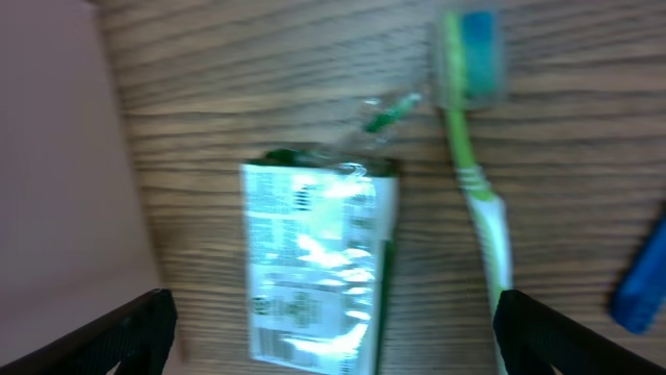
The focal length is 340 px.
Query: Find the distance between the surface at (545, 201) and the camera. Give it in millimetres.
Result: Along the camera's viewing axis, the surface at (545, 201) is 134mm out.
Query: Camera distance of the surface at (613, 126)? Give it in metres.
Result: From the lens, the surface at (613, 126) is about 0.125m away.
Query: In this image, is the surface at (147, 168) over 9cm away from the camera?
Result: yep
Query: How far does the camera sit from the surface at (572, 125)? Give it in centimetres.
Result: The depth of the surface at (572, 125) is 12.7cm.
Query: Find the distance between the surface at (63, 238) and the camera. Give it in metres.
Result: In this image, the depth of the surface at (63, 238) is roughly 0.123m.
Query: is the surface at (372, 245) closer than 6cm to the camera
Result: nope
